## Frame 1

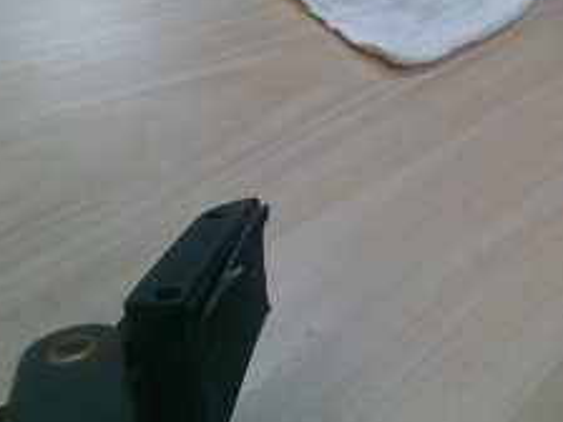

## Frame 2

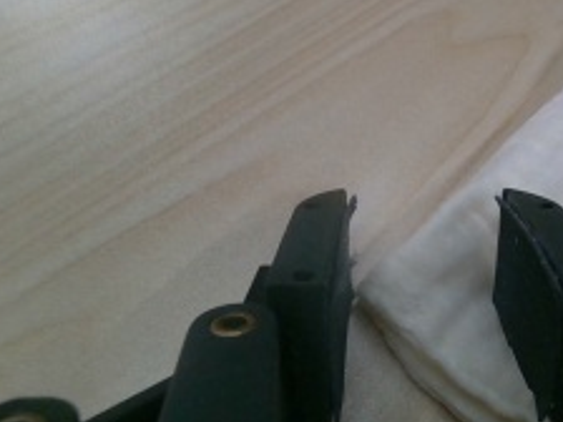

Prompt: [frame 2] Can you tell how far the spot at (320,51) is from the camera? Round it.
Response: 15 cm

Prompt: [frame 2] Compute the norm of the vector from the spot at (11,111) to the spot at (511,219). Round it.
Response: 11 cm

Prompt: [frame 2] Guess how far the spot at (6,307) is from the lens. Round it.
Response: 11 cm

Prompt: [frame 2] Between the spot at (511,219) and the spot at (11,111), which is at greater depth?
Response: The spot at (11,111)

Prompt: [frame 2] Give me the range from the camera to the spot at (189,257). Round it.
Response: 12 cm

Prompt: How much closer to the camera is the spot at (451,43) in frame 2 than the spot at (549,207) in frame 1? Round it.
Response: 4 cm

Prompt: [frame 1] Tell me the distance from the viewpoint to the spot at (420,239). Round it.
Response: 18 cm

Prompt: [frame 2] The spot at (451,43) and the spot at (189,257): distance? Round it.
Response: 9 cm

